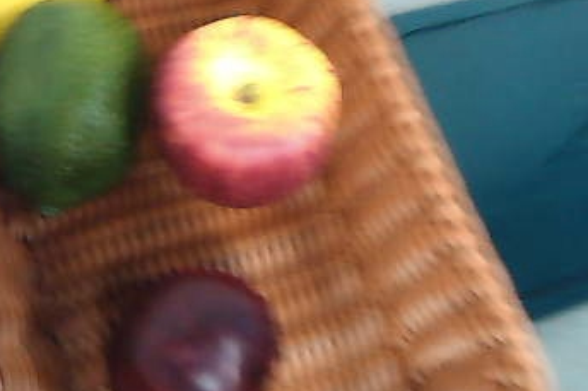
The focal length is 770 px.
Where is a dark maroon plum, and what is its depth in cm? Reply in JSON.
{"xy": [195, 340], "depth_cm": 25.4}
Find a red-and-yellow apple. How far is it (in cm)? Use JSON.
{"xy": [248, 93], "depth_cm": 27.5}
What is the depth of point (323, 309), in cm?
33.0
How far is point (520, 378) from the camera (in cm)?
28.0
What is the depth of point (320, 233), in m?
0.338
